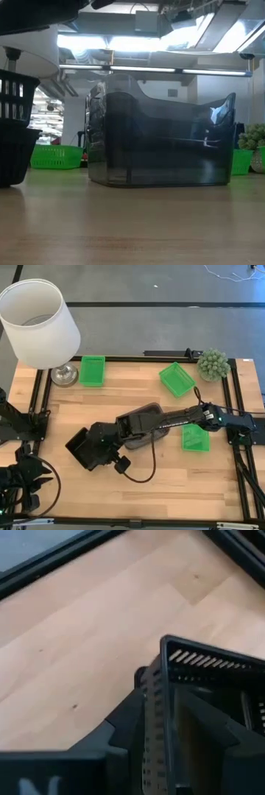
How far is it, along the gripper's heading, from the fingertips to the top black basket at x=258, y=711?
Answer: 0.124 metres.
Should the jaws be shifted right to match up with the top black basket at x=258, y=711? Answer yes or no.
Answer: Yes.
